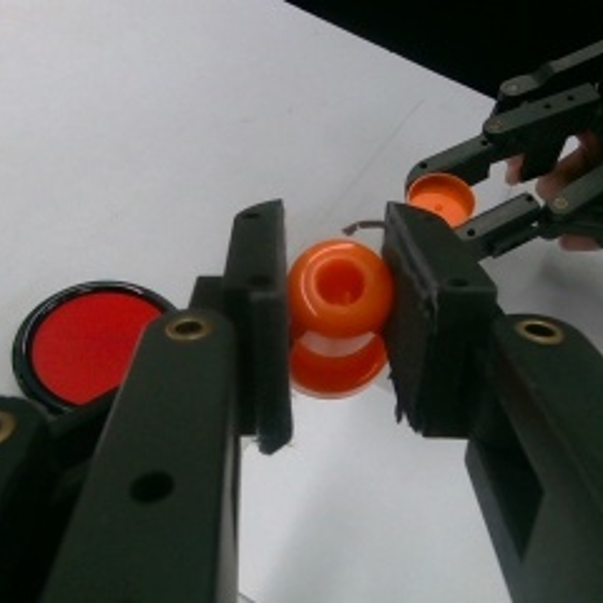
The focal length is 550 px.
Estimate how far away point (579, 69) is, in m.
0.230
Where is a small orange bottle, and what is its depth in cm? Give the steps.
Position in the image: (337, 272)
Endpoints: (339, 239), (339, 395)
Size in pixels = 395 - 239 = 156 px
Actual size ≈ 3.0 cm
Distance from the camera = focal length · actual size / size in pixels = 550 · 3.0 / 156 = 10.6 cm
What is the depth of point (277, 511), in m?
0.201
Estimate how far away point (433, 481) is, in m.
0.224
